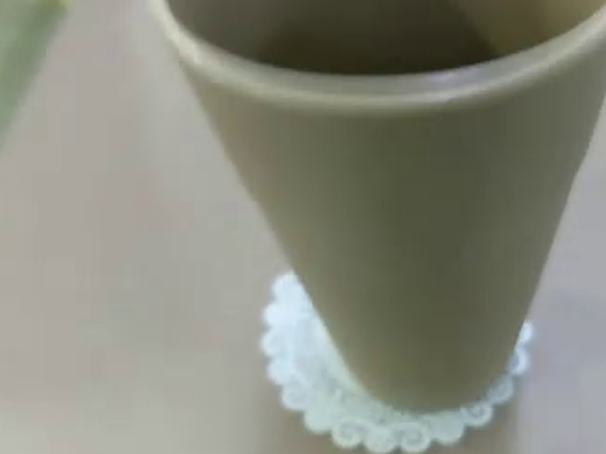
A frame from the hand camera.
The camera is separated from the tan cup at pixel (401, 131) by 3.7in.
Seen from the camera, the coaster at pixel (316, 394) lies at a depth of 9.2in.
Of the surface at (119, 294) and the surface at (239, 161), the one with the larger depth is the surface at (119, 294).
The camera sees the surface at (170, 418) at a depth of 9.5in.
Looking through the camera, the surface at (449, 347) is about 6.5in away.
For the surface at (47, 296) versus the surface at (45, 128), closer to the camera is the surface at (47, 296).
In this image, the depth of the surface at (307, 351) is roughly 9.6in.
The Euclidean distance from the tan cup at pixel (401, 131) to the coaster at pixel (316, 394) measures 6.2in.
